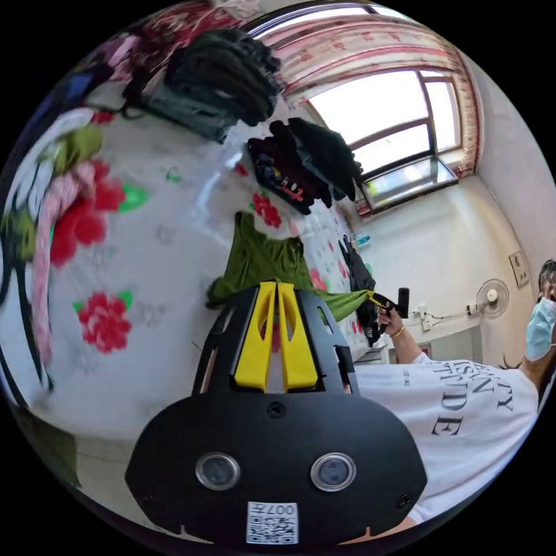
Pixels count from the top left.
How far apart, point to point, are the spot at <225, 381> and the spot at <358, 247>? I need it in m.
2.787 m
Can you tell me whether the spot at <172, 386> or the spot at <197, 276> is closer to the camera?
the spot at <172, 386>
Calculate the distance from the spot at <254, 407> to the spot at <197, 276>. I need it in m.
0.304 m
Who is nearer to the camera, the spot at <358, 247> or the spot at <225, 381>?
the spot at <225, 381>
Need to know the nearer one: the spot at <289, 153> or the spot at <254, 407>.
the spot at <254, 407>
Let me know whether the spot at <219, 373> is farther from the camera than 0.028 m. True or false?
true
